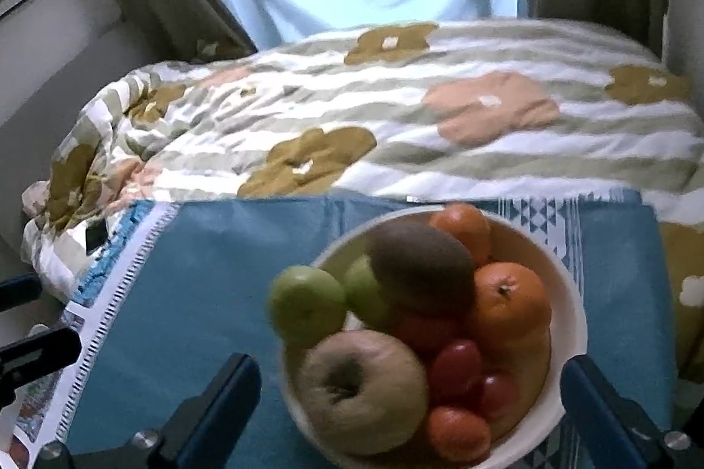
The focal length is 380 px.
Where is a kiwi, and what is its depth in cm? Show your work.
Position in the image: (425, 270)
Endpoints: (372, 268), (474, 268)
Span in pixels = 474 - 372 = 102 px
Real span ~ 5.7 cm
Depth = focal length * real span / span in pixels = 380 * 5.7 / 102 = 21.2 cm
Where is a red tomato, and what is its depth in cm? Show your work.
Position in the image: (453, 374)
Endpoints: (428, 378), (481, 361)
Span in pixels = sqrt((481 - 428)**2 + (378 - 361)**2) = 56 px
Real span ~ 3.0 cm
Depth = focal length * real span / span in pixels = 380 * 3.0 / 56 = 20.4 cm
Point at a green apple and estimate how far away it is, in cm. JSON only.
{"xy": [307, 304], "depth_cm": 21.6}
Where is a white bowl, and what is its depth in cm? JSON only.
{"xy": [515, 245], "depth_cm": 26.7}
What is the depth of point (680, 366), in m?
0.40
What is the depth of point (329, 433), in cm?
18.2
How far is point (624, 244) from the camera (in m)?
0.27
